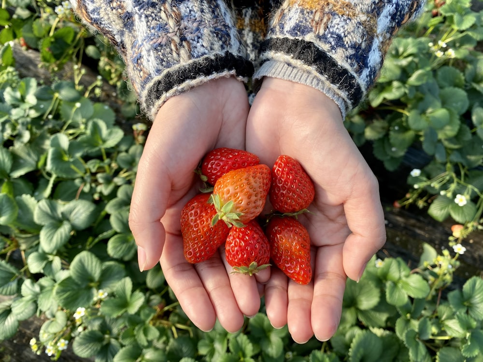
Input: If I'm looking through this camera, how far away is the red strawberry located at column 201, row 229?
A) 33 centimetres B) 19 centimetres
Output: A)
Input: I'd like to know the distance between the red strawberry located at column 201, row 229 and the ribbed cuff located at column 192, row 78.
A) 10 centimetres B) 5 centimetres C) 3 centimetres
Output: A)
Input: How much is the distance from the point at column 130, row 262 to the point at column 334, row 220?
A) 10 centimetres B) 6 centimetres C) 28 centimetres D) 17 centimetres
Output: D)
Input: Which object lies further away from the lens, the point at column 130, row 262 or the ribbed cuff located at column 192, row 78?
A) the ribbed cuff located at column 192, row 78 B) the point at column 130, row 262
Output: B)
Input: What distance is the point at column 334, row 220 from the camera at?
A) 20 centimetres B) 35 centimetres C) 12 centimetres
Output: B)
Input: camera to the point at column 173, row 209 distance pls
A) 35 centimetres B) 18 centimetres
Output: A)
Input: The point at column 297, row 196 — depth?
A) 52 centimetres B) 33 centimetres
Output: B)
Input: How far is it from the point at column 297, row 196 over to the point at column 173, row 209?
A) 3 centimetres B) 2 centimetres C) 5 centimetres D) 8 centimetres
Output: D)
